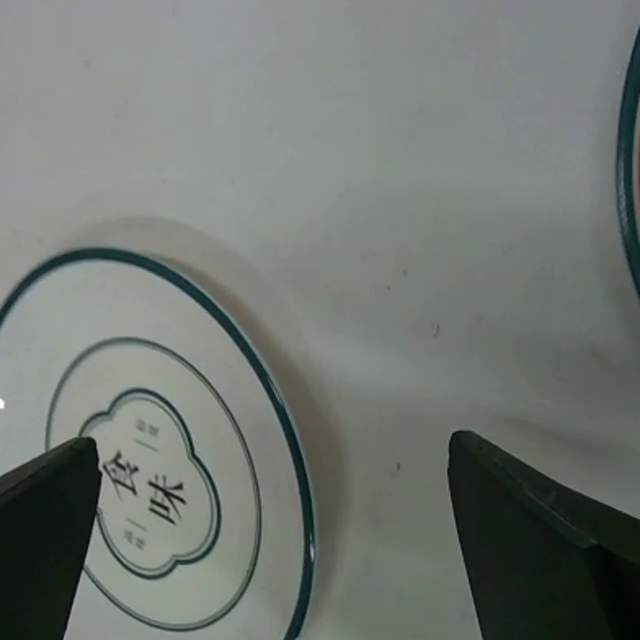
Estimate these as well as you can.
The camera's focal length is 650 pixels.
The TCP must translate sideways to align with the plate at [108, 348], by 6.9cm left.
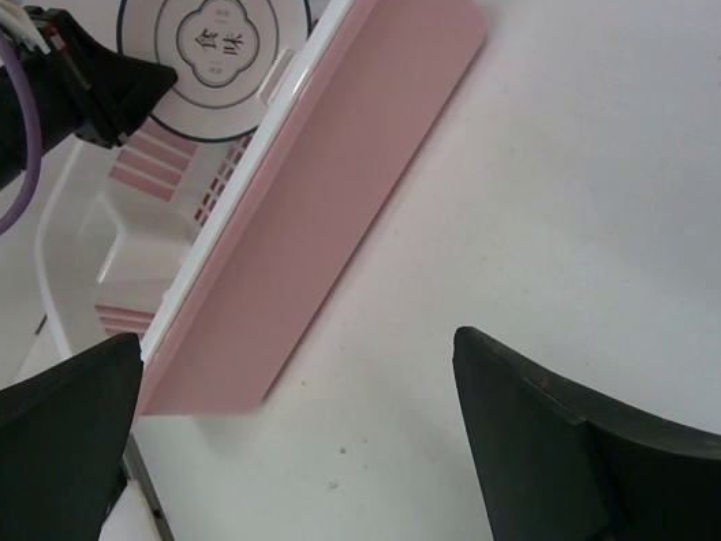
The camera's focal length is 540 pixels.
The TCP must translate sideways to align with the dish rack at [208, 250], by 6.1cm left.
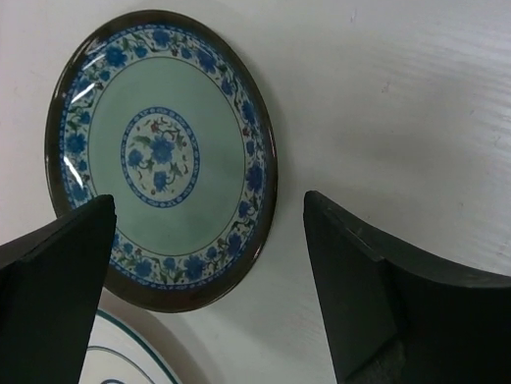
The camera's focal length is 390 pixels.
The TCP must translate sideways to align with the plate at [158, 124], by 2.8cm left.
